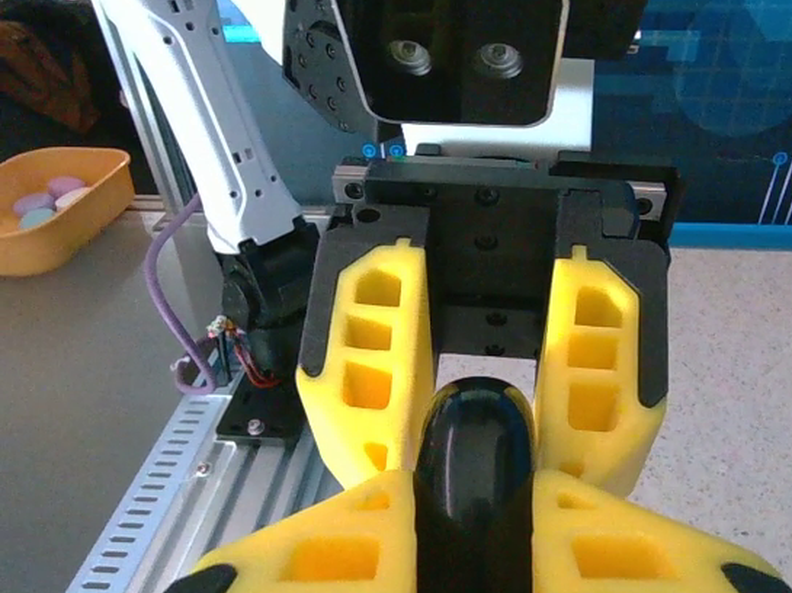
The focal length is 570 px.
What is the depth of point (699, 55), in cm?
67.1
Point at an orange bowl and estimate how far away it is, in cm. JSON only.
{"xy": [51, 199], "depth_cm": 78.5}
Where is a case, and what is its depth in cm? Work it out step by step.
Position in the image: (473, 432)
Edge pixels: (416, 505), (531, 505)
Size in pixels = 531 - 416 = 115 px
Real size ~ 1.6 cm
Distance = focal length * real size / size in pixels = 570 * 1.6 / 115 = 7.9 cm
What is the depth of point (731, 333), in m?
0.592
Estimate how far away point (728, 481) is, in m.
0.446
